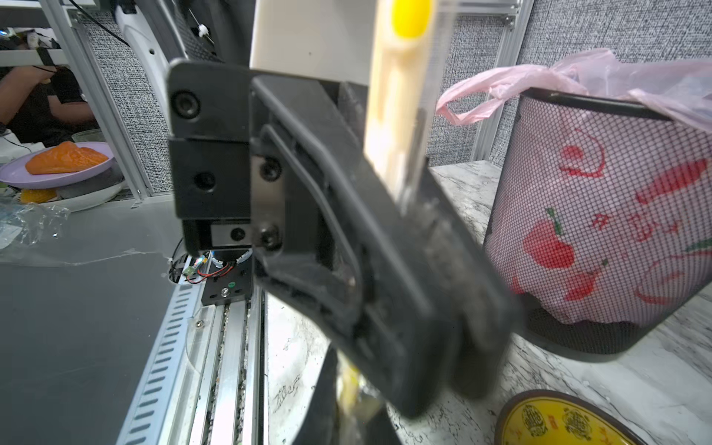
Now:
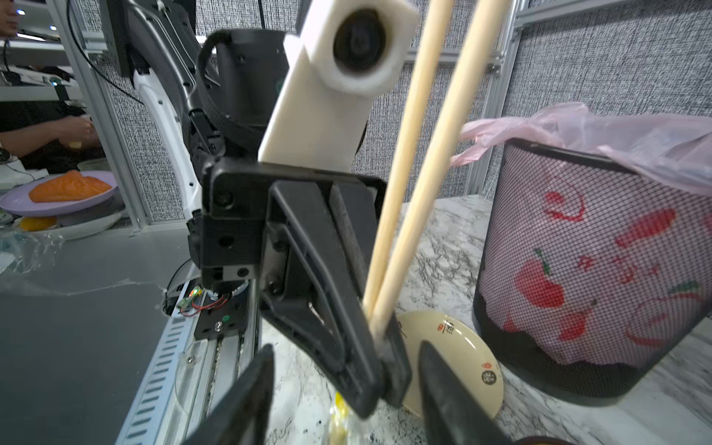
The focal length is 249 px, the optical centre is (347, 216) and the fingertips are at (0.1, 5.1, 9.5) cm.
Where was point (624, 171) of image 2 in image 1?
[656, 118]
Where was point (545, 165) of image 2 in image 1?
[565, 116]
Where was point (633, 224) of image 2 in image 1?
[658, 177]
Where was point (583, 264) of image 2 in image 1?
[598, 223]
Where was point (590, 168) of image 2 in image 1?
[617, 117]
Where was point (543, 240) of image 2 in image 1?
[556, 199]
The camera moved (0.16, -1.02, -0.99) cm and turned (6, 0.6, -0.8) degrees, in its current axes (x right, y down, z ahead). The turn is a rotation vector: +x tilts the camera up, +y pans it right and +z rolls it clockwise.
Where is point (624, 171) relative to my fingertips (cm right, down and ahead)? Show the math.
Same point in image 1: (656, 118)
Lens distortion: small, but non-square pixels can throw off triangulation
Depth by eye ≈ 18.9 cm
Right of the camera ≈ 21.1 cm
Down from the camera ≈ -3.1 cm
From the fingertips = (right, down, depth) - fingertips = (21.1, -3.1, 18.9) - (0.1, 5.1, 9.5) = (21.0, -8.2, 9.4) cm
Between the fingers? no
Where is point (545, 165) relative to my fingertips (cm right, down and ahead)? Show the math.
Same point in image 1: (565, 116)
Lens distortion: small, but non-square pixels can throw off triangulation
Depth by eye ≈ 23.8 cm
Right of the camera ≈ 19.0 cm
Down from the camera ≈ -4.5 cm
From the fingertips = (right, down, depth) - fingertips = (19.0, -4.5, 23.8) - (0.1, 5.1, 9.5) = (18.9, -9.6, 14.3) cm
Between the fingers? no
